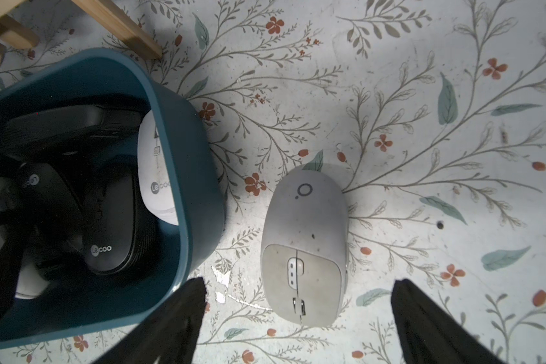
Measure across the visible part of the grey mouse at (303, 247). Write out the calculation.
Real size ≈ 6.0 cm
Opposite edges: (260, 246), (346, 248)
Apparent size = √((346 − 260)² + (248 − 246)²) = 86 px
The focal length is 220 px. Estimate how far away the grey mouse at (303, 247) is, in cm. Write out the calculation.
Depth = focal length × real size ÷ apparent size = 220 × 6.0 ÷ 86 = 15.3 cm
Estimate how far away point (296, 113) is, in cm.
18.1
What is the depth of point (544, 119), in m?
0.148
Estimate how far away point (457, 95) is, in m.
0.158
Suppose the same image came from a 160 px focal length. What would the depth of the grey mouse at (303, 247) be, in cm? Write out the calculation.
Depth = focal length × real size ÷ apparent size = 160 × 6.0 ÷ 86 = 11.2 cm
